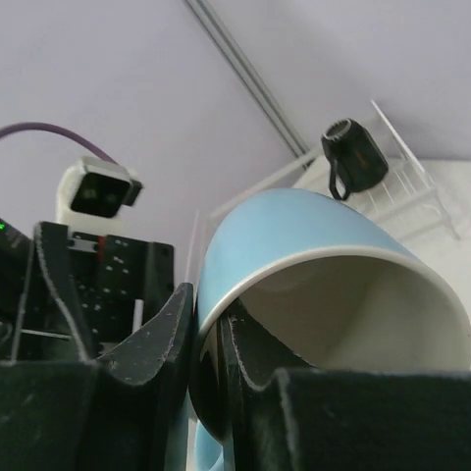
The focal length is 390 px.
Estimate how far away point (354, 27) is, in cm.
58.2
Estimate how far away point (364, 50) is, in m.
0.60
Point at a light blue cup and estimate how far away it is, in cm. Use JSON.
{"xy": [319, 275], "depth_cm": 17.8}
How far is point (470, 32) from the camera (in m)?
0.47
